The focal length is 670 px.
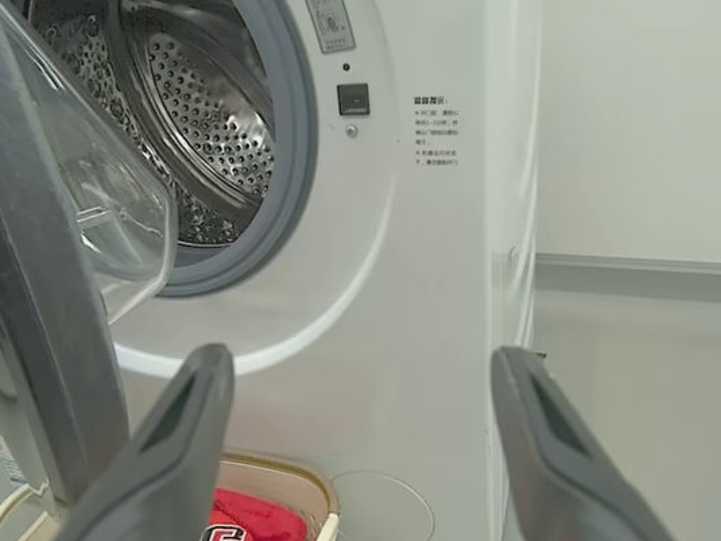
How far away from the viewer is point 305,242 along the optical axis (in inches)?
21.42

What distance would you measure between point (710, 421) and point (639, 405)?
0.088 meters

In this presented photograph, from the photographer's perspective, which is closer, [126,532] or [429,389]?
[126,532]

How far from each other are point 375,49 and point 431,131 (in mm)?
67

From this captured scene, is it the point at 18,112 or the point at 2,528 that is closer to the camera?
the point at 18,112

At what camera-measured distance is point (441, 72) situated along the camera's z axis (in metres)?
0.442

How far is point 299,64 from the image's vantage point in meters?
0.486

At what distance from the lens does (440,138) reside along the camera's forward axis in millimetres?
459

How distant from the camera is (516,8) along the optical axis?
0.524 metres

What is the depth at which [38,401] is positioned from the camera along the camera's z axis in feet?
0.859

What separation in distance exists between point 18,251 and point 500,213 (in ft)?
1.145

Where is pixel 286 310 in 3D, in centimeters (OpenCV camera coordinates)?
(-6.6, 3.6, 57.2)

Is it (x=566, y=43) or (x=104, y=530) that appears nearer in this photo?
(x=104, y=530)

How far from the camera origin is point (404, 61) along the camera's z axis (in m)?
0.445

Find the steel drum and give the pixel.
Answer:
(174, 89)

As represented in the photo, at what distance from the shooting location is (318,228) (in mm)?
535

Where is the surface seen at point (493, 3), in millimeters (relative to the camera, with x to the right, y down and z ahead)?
(81, -162, 432)

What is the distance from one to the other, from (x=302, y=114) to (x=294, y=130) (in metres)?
0.014
